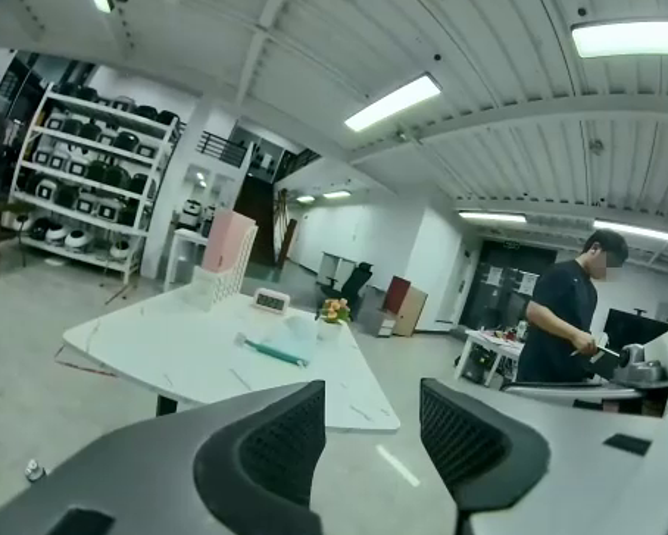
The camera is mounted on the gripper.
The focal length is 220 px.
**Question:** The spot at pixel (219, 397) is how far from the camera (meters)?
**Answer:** Roughly 0.339 m from the viewpoint.

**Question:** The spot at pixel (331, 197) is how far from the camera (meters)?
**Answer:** Roughly 5.441 m from the viewpoint.

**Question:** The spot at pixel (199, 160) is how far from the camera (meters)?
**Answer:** Roughly 4.262 m from the viewpoint.

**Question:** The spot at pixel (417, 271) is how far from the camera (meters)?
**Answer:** Roughly 3.817 m from the viewpoint.

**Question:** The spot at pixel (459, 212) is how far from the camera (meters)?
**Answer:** Roughly 3.564 m from the viewpoint.

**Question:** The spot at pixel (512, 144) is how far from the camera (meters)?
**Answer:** Roughly 1.832 m from the viewpoint.

